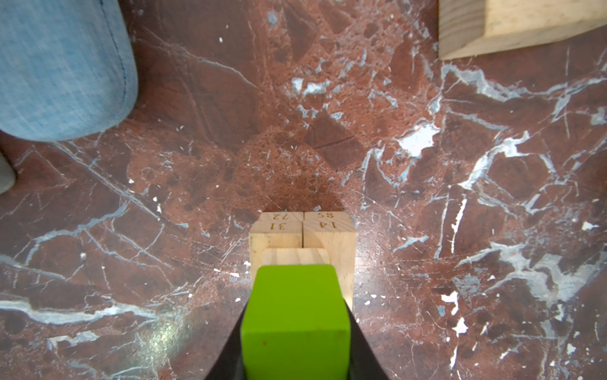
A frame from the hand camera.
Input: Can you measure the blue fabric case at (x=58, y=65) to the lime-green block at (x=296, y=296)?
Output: 4.5 in
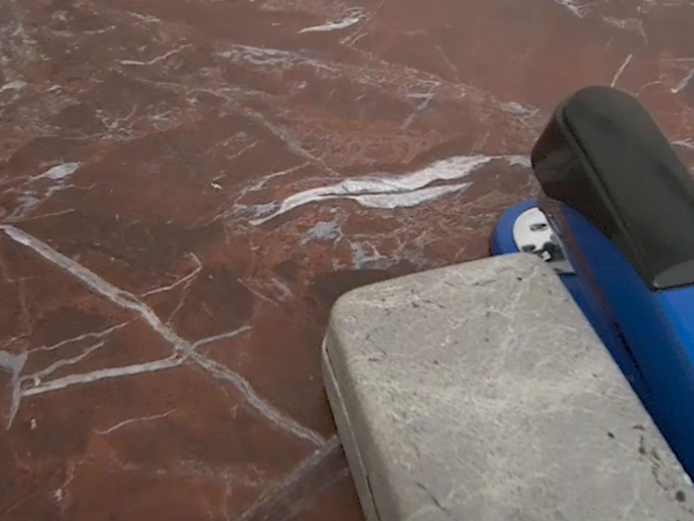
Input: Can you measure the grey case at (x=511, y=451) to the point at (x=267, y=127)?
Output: 6.7 in
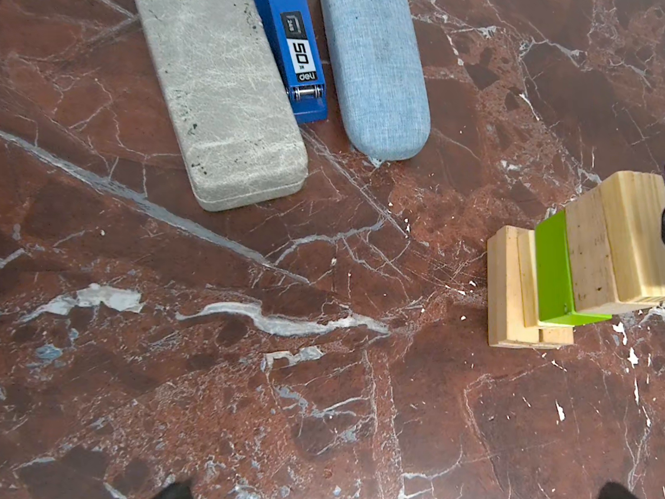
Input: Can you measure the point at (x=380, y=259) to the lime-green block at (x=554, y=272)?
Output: 4.4 in
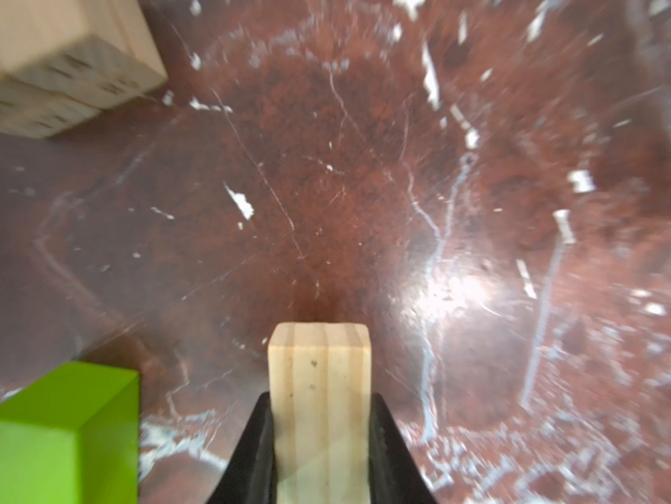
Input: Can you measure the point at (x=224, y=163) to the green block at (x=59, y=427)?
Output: 3.6 in
